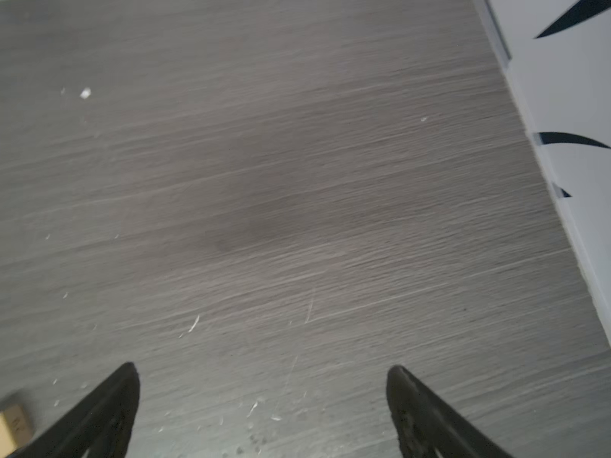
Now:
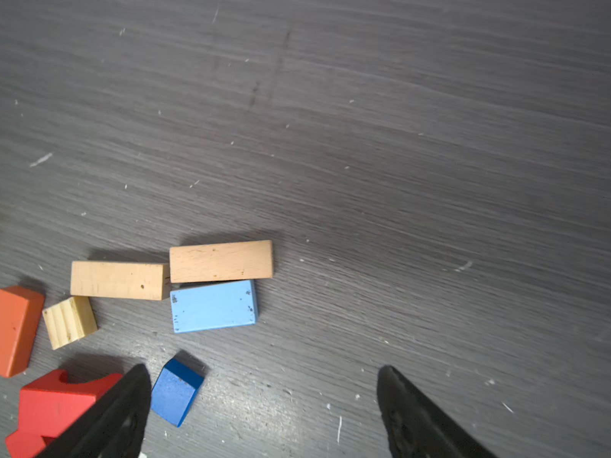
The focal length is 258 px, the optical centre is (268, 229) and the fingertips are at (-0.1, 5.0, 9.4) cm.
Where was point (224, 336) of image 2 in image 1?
out of view
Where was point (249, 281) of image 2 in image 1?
out of view
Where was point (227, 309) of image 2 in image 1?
out of view
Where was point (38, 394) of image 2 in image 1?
out of view
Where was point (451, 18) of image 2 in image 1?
[103, 139]
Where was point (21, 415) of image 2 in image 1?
out of view
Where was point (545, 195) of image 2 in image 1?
[226, 236]
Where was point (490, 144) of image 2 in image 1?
[171, 219]
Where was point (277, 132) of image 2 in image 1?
out of view
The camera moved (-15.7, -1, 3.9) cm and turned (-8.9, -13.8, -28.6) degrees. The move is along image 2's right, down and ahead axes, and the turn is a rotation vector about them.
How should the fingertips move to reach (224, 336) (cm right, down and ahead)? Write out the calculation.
Match in image 1: out of view, so can't triangulate
Depth: about 19.4 cm
Right of the camera: about -3.3 cm
Down from the camera: about 7.5 cm
Offset = (right, down, depth) - fingertips = (-3.3, 7.5, 19.4) - (-0.1, 5.0, 9.4) = (-3.2, 2.5, 10.0) cm
Between the fingers? no
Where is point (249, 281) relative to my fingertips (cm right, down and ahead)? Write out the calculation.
Match in image 1: out of view, so can't triangulate
Depth: about 17.8 cm
Right of the camera: about -1.3 cm
Down from the camera: about 3.4 cm
Offset = (right, down, depth) - fingertips = (-1.3, 3.4, 17.8) - (-0.1, 5.0, 9.4) = (-1.2, -1.6, 8.4) cm
Between the fingers? no
